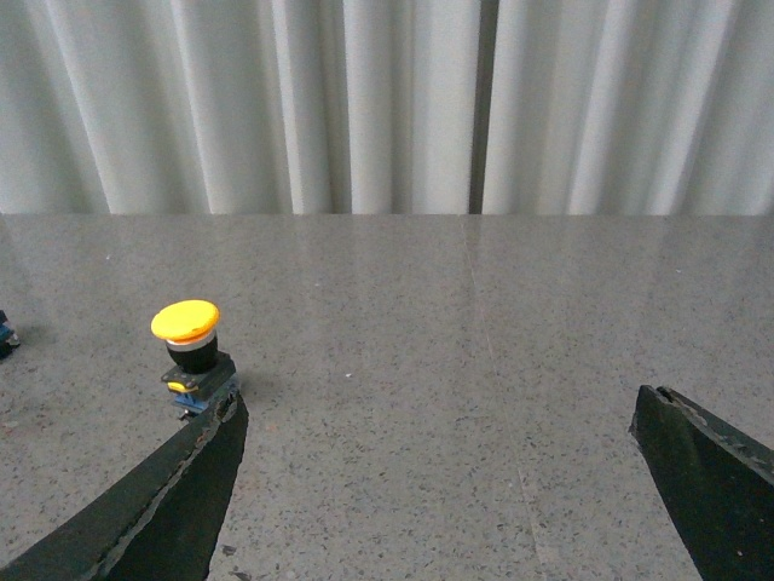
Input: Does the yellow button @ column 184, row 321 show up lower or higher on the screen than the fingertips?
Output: higher
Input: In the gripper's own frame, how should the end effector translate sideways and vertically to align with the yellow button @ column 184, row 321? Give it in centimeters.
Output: left 13.0 centimeters, down 8.8 centimeters
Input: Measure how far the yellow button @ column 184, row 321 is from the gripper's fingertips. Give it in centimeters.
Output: 22.9 centimeters
